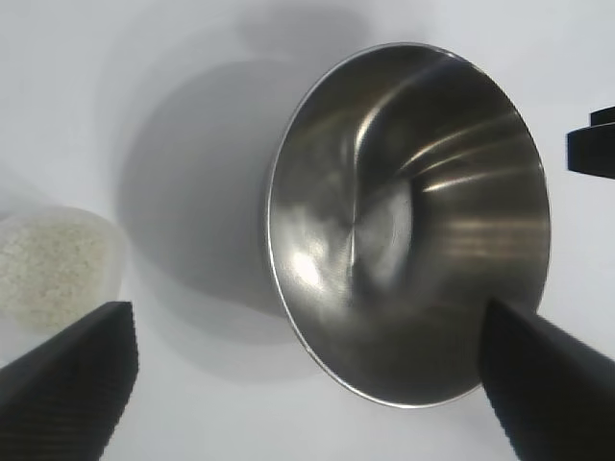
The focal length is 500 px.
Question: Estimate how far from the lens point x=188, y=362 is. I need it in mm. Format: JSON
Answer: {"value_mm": 325}

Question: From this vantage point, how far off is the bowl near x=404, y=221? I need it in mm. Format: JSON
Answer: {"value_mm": 353}

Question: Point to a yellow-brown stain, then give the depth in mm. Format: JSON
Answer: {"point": null, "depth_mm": null}

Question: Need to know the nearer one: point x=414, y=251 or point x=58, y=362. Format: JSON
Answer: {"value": "point x=58, y=362"}

